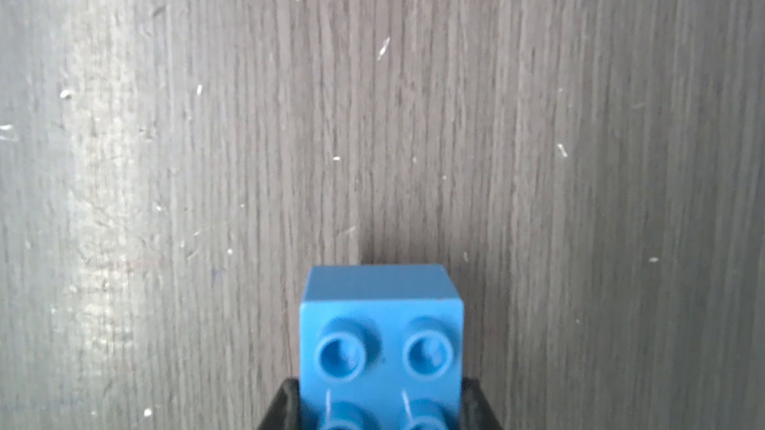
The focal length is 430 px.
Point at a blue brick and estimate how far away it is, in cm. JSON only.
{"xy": [382, 316], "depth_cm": 7.6}
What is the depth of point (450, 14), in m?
0.113
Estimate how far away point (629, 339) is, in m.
0.126
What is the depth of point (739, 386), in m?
0.130
